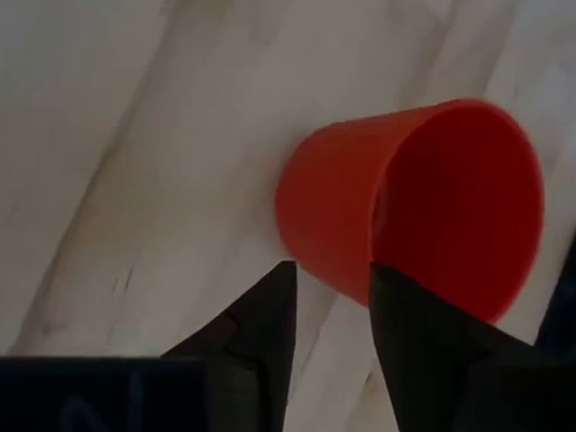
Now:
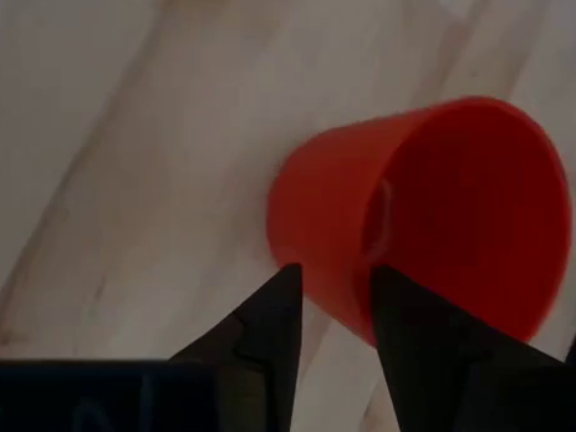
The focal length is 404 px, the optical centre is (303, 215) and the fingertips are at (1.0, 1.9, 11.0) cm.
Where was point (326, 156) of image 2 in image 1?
[332, 151]
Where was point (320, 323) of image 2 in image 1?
[326, 300]
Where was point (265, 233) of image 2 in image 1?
[275, 220]
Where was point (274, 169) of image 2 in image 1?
[280, 163]
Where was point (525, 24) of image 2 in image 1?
[500, 18]
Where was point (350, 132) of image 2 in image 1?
[350, 130]
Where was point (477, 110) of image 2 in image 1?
[466, 112]
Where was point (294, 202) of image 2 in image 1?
[304, 192]
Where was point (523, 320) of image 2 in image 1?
[498, 298]
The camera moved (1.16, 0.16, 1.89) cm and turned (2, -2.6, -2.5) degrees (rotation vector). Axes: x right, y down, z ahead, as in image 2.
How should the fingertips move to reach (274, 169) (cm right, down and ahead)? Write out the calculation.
Match in image 1: (280, 163)
Lens distortion: small
With the camera's turn undone = (280, 163) rotated by (-2, 2.6, 2.5) degrees = (300, 177)
Shift in x = 300 − 274 = 26 px
Pixels from centre = 300 − 303 = -3 px
Depth = (focal length × move right − pixels from centre × move ahead) ÷ shift = (404 × 1.16 − (-3) × 1.89) ÷ 26 = (468.64 − (-5.67)) ÷ 26 = 474.31 ÷ 26 = 18.2 cm
Right of the camera = (x − centre x) × depth ÷ focal length = (274 − 303) × 18.2 ÷ 404 = -1.3 cm
Down from the camera = (y − centre y) × depth ÷ focal length = (169 − 215) × 18.2 ÷ 404 = -2.1 cm
Offset = (right, down, depth) − fingertips = (-1.3, -2.1, 18.2) − (1.0, 1.9, 11.0) = (-2.3, -4.0, 7.2) cm
Between the fingers? no
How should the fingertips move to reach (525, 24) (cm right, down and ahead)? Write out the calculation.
Match in image 1: (500, 18)
Lens distortion: small
With the camera's turn undone = (500, 18) rotated by (-2, 2.6, 2.5) degrees = (528, 40)
Shift in y = 40 − 24 = 16 px
Pixels from centre = 40 − 215 = -175 px
Depth = (focal length × move down − pixels from centre × move ahead) ÷ shift = (404 × 0.16 − (-175) × 1.89) ÷ 16 = (64.64 − (-330.75)) ÷ 16 = 395.39 ÷ 16 = 24.7 cm
Right of the camera ≈ 13.7 cm
Down from the camera ≈ -11.9 cm
Offset = (right, down, depth) − fingertips = (13.7, -11.9, 24.7) − (1.0, 1.9, 11.0) = (12.7, -13.8, 13.7) cm
Between the fingers? no
